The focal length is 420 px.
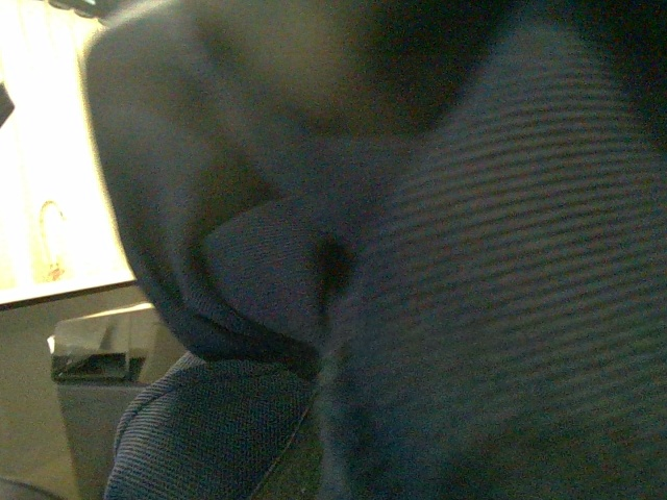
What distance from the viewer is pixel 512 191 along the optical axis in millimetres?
57

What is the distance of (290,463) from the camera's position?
0.205 ft

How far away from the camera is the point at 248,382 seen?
0.263 ft

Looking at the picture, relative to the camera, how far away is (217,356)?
84mm

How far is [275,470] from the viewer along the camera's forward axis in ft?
0.201

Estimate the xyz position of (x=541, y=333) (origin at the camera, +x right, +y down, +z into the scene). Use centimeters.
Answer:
(2.8, 1.1, 5.5)

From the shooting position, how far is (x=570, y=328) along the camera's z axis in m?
0.055

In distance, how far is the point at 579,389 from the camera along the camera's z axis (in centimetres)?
5.4

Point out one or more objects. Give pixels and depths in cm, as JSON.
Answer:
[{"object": "clothes", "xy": [500, 271], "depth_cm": 5.6}]

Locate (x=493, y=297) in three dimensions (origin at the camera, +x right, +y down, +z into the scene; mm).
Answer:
(22, 6, 56)

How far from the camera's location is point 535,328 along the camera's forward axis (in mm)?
55

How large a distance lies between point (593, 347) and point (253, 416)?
0.057m
